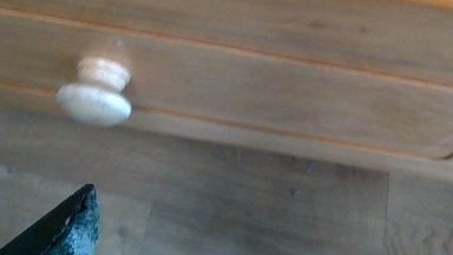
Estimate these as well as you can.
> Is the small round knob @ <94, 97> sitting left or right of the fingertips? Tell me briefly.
Pretty sure it's left.
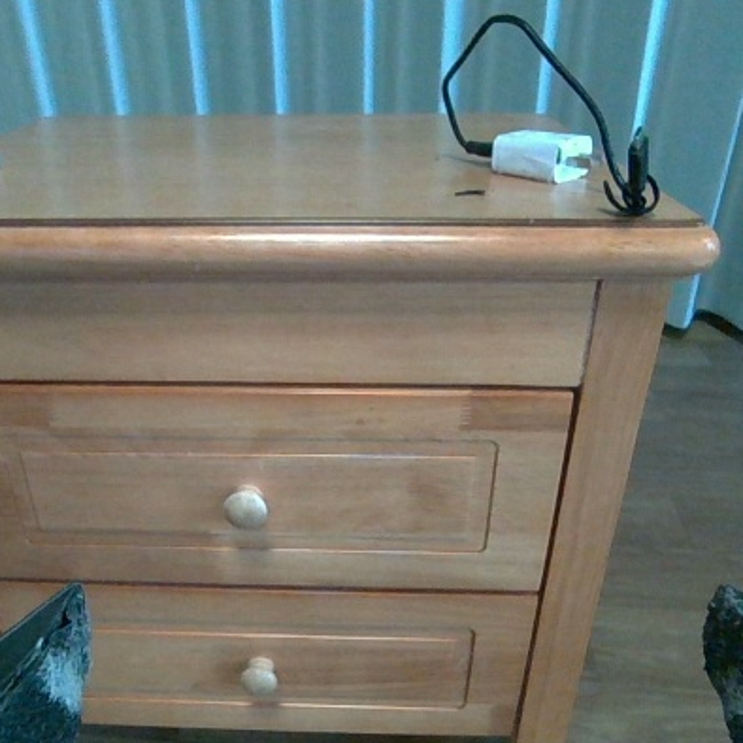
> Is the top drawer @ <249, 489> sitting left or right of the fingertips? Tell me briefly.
Pretty sure it's left.
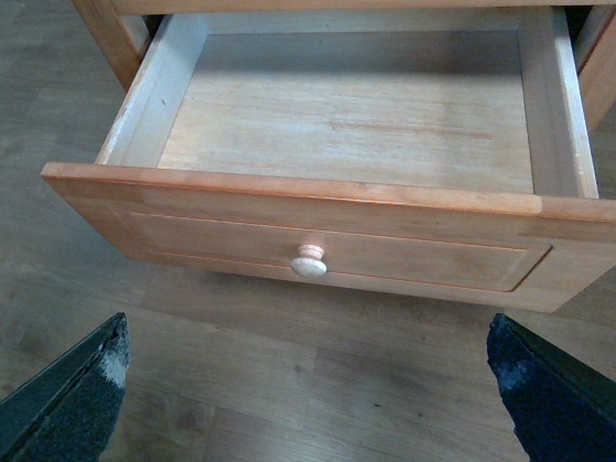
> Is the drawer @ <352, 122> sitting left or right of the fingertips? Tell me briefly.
Pretty sure it's right.
